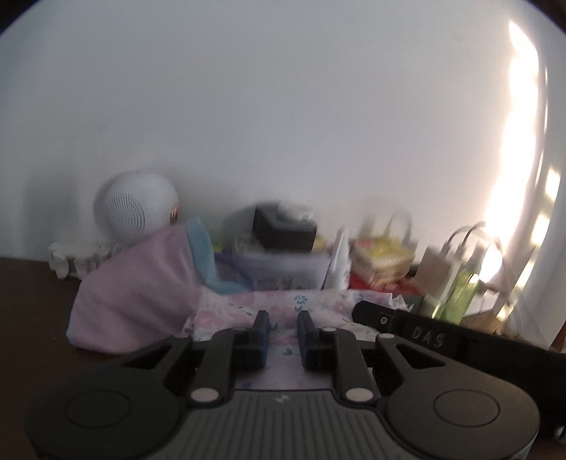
### Do you think the point at (152, 240) or the point at (323, 364) is closer to the camera?
a. the point at (152, 240)
b. the point at (323, 364)
b

### Do you think the point at (462, 78) or the point at (344, 380) is closer to the camera?
a. the point at (462, 78)
b. the point at (344, 380)
b

### Do you think the point at (128, 242) or the point at (446, 213) is closer to the camera?
a. the point at (446, 213)
b. the point at (128, 242)
b

